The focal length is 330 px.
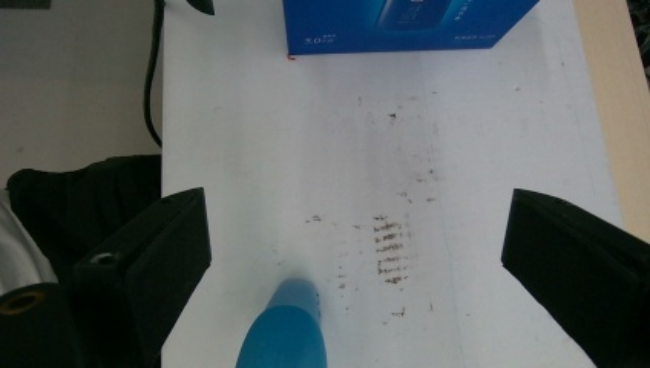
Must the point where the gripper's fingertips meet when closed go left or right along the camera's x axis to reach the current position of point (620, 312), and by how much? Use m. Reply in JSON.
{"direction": "right", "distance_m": 0.046}

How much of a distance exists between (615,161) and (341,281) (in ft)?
1.138

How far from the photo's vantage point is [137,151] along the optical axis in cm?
104.5

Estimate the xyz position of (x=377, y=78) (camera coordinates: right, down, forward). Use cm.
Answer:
(6.2, -12.1, 38.5)

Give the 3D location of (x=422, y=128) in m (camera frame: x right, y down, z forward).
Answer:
(0.111, -0.063, 0.377)

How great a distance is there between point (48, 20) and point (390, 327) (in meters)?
1.420

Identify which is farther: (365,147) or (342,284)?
(365,147)

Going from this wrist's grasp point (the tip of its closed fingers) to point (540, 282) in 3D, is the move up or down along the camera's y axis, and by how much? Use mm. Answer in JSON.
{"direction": "down", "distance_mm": 18}

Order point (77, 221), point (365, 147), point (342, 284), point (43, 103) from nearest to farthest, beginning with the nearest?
1. point (342, 284)
2. point (365, 147)
3. point (77, 221)
4. point (43, 103)

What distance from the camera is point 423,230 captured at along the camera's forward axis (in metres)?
0.358

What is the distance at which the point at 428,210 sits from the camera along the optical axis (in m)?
0.362

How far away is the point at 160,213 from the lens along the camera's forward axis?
0.078m

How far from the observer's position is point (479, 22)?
34.3cm

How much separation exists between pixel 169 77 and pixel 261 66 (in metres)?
0.105

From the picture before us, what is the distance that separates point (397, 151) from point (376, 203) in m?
0.064

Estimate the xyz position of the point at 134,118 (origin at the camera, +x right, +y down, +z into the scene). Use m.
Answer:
(-0.608, -0.207, 1.060)

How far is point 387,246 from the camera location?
0.354m

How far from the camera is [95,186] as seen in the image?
43.4 cm

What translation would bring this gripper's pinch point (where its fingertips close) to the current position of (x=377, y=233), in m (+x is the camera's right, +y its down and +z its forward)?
(0.048, 0.047, 0.243)

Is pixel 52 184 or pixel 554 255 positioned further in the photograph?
pixel 52 184

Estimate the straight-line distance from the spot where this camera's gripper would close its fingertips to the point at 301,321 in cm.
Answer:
11.5

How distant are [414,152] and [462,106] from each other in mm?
81

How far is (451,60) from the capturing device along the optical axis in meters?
0.393

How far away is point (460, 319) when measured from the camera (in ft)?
1.129

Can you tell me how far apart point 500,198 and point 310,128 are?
0.225m

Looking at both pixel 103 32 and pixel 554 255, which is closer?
pixel 554 255

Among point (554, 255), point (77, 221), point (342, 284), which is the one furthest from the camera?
point (77, 221)
